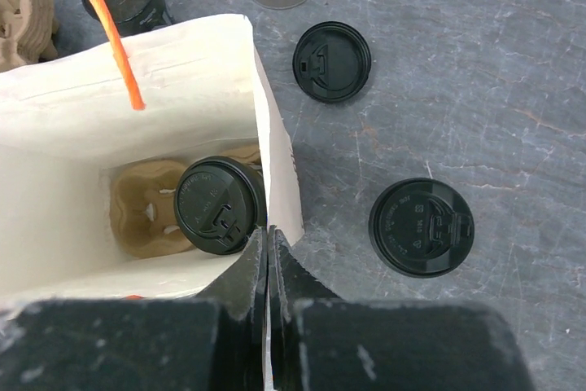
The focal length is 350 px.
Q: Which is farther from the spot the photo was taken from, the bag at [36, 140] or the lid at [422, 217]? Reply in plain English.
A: The lid is the farther one.
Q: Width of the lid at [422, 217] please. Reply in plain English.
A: About 86 millimetres.
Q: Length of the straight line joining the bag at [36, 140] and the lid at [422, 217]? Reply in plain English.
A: I get 313 millimetres.
